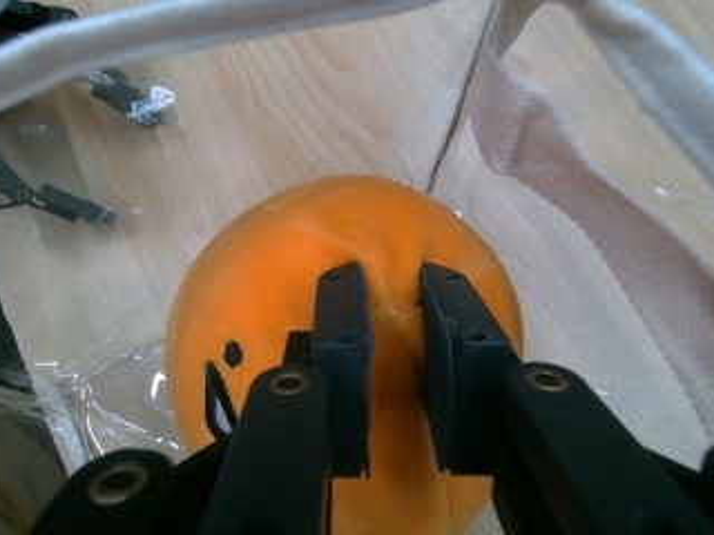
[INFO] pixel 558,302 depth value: 282 millimeters
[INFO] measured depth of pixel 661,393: 271 millimeters
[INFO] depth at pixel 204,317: 123 millimeters
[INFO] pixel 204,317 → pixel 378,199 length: 54 millimeters
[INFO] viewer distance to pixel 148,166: 299 millimeters
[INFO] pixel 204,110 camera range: 306 millimeters
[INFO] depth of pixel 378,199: 126 millimeters
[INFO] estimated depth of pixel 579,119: 302 millimeters
